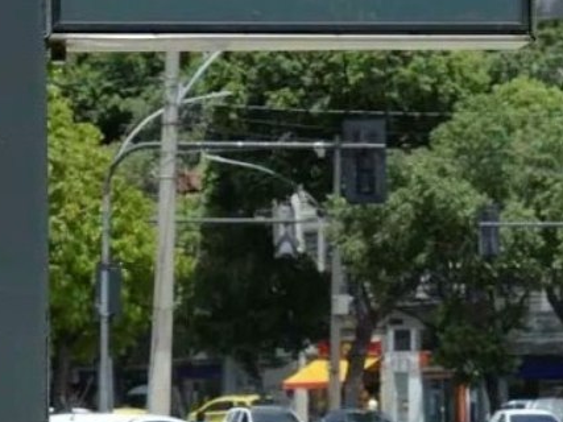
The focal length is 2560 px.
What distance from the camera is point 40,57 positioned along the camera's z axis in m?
5.97

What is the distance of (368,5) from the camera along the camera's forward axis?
6217 mm

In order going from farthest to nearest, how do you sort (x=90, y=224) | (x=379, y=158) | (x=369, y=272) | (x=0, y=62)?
1. (x=369, y=272)
2. (x=90, y=224)
3. (x=379, y=158)
4. (x=0, y=62)

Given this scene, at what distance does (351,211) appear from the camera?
73.3 metres

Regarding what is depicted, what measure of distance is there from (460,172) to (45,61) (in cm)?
6679

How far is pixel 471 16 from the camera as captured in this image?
6.30m

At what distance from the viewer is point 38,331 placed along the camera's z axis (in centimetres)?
596

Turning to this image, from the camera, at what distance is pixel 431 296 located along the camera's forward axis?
78532 mm

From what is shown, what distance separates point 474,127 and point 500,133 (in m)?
0.77

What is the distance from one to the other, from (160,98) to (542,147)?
1105 cm

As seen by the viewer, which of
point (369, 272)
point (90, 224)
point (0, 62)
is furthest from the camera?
point (369, 272)

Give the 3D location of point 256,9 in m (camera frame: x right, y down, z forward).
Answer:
(-0.06, -0.49, 6.21)

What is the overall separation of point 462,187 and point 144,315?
1517cm

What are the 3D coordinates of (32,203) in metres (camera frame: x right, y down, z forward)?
(-0.58, -0.02, 5.95)

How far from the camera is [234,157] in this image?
248 ft

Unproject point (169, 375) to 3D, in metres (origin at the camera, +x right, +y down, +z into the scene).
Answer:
(-2.00, 2.92, 45.69)

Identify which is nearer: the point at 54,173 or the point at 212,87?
the point at 54,173

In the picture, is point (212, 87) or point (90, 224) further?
point (212, 87)

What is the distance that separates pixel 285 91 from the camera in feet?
241

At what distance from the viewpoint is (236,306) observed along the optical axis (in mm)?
79419

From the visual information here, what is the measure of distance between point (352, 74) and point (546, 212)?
7075 mm

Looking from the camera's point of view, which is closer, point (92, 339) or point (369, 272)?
point (92, 339)

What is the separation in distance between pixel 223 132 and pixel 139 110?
254cm
